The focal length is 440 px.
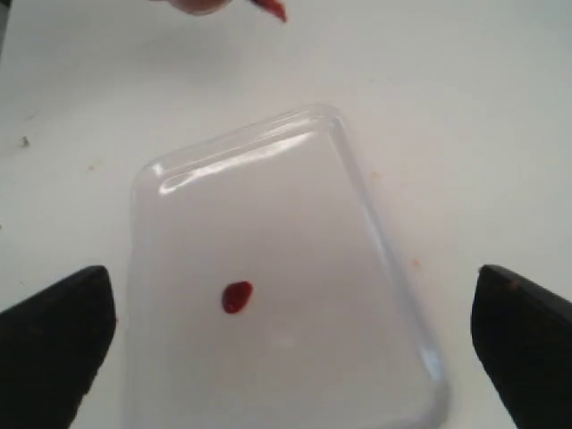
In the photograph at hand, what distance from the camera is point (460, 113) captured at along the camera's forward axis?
0.358m

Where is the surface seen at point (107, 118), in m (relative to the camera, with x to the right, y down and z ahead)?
(-0.192, -0.086, 0.479)

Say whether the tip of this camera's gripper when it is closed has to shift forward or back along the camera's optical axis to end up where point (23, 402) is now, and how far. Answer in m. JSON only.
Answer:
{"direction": "back", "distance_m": 0.036}

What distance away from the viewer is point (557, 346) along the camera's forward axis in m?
0.087

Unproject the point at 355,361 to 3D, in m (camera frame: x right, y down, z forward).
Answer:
(0.043, 0.101, 0.272)

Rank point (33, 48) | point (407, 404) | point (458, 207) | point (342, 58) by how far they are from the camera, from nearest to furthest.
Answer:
point (407, 404) < point (458, 207) < point (342, 58) < point (33, 48)

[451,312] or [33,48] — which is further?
[33,48]

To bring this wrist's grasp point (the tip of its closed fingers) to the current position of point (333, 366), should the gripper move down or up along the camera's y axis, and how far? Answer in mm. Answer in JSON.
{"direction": "down", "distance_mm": 71}

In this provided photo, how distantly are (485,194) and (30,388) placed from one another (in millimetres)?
298

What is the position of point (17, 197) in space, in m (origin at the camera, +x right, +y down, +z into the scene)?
(-0.267, 0.000, 0.443)

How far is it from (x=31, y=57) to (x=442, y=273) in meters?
0.593

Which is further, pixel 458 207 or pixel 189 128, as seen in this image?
pixel 189 128

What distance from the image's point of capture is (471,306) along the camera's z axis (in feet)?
0.896

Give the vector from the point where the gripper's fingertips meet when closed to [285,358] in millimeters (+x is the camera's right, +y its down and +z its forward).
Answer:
(-2, 70, 165)

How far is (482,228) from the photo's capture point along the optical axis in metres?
0.299

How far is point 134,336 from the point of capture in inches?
12.66

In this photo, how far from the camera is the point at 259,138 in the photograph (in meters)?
0.402

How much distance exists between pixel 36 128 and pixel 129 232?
221 mm

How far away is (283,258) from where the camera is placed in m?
0.325

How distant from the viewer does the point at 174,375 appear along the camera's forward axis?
0.978ft

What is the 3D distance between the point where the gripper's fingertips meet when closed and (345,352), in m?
0.173

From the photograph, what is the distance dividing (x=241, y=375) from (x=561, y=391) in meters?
0.230

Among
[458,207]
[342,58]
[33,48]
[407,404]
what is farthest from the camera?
[33,48]

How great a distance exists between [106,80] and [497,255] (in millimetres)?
454

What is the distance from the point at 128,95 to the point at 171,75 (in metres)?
0.052

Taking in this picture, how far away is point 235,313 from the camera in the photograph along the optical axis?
0.312 meters
